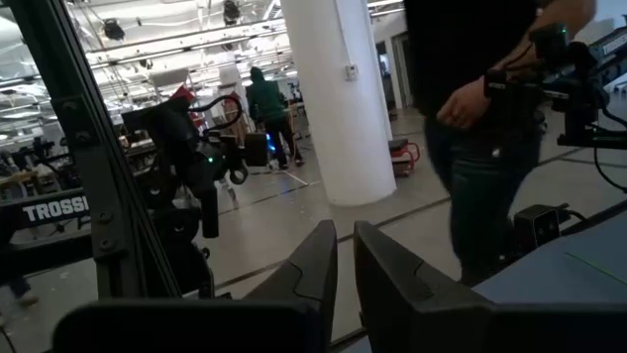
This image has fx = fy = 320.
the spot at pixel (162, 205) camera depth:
49.0 cm
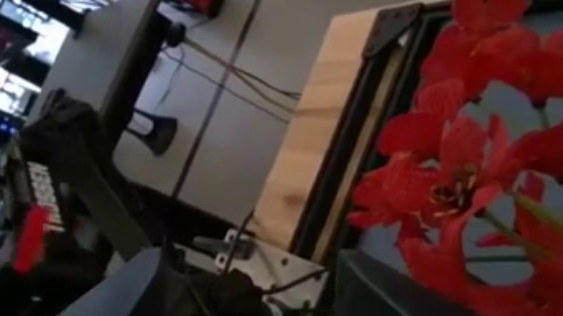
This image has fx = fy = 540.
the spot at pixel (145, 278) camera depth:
8.4 cm
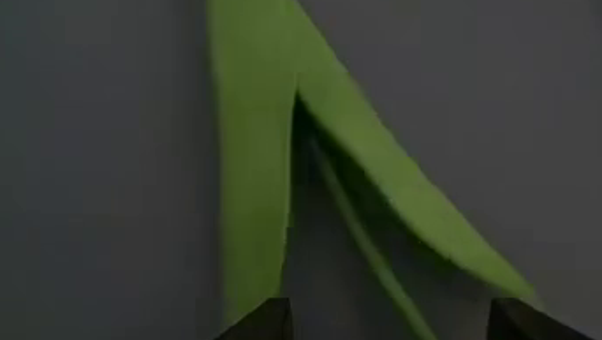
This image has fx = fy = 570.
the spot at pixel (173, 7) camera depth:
13.7 cm
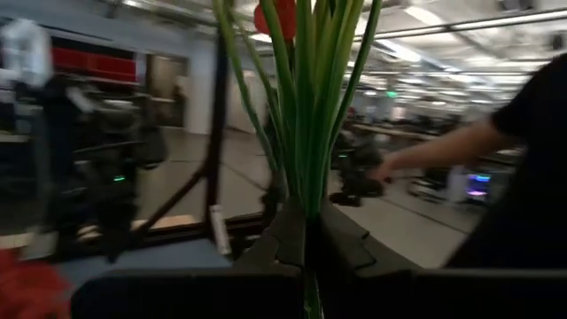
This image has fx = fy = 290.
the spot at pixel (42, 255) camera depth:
67.7 cm
